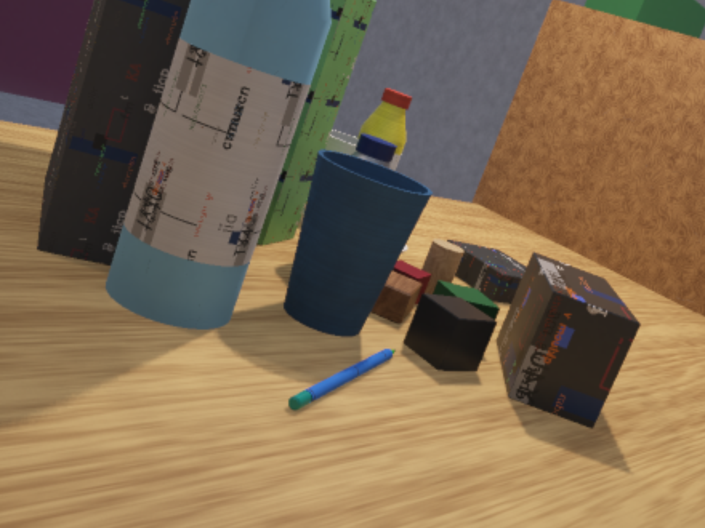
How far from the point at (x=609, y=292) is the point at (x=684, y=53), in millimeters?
686mm.

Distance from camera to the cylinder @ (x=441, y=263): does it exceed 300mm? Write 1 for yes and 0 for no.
1

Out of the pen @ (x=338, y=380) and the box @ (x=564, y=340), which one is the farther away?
The box.

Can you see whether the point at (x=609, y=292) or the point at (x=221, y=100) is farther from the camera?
The point at (x=609, y=292).

